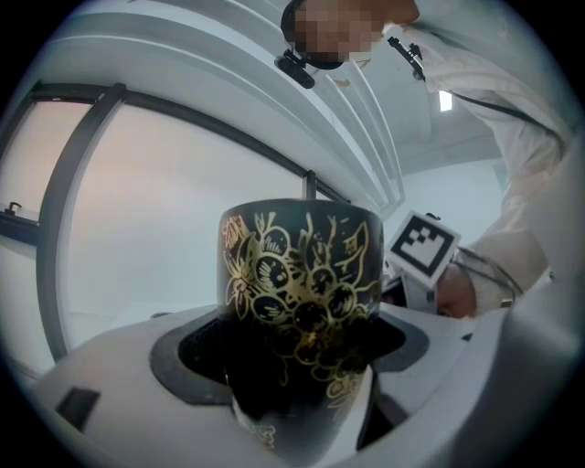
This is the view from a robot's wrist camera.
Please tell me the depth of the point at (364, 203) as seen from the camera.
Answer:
224.6 cm
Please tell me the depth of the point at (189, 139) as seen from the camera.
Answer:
70.8 cm
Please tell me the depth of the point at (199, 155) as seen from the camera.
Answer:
76.7 cm
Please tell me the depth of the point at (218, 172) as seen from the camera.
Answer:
86.7 cm
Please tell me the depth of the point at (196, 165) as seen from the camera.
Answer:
74.9 cm
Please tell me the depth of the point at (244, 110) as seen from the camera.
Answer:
75.5 cm
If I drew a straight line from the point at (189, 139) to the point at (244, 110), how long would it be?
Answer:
43.7 cm
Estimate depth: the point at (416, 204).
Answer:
218.3 cm
